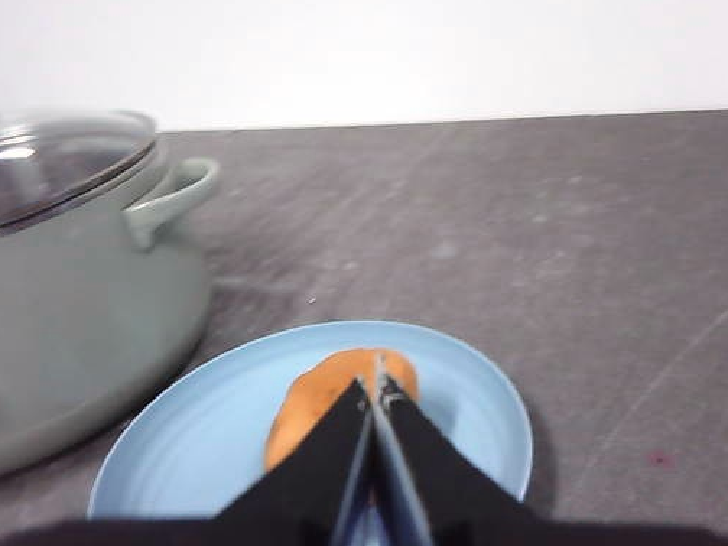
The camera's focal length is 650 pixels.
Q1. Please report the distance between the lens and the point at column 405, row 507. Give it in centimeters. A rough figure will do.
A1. About 9 centimeters.

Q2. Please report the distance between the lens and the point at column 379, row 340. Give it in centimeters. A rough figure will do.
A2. About 38 centimeters.

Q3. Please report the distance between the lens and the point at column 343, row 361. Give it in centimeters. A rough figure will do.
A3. About 31 centimeters.

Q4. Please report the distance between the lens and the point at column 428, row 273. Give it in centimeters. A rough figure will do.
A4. About 48 centimeters.

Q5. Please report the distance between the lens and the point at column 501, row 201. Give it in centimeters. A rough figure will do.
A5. About 57 centimeters.

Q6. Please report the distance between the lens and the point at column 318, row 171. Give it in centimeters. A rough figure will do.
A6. About 72 centimeters.

